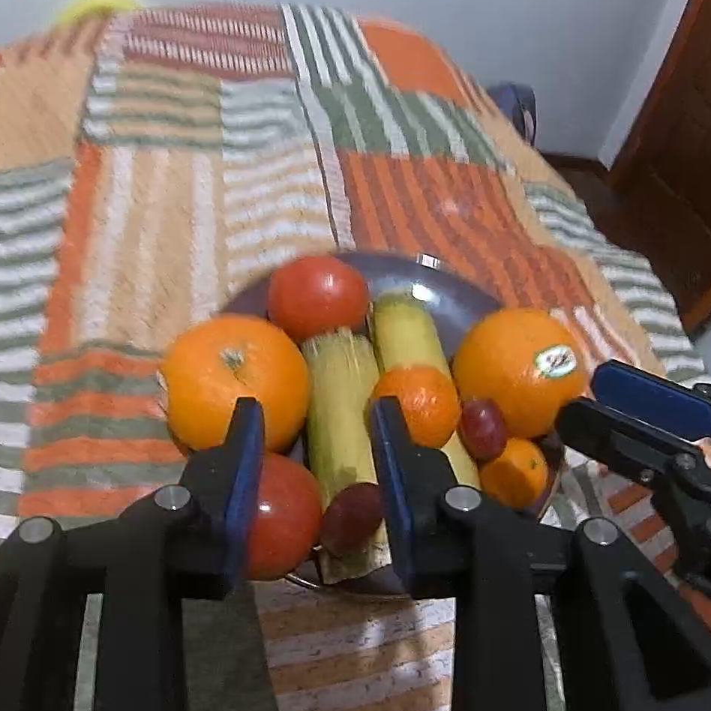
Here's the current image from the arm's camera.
**Question:** Teleop here, how wide is the tomato seen at [317, 295] so I can set the jaws?
**Answer:** 4.9 cm

**Question:** Report the point-to-point distance between the tomato seen at [317, 295] and the sticker seen at [559, 360].
**Answer:** 11.5 cm

**Question:** Quick one: the dark round plate or the sticker, which is farther out from the camera?
**Answer:** The dark round plate

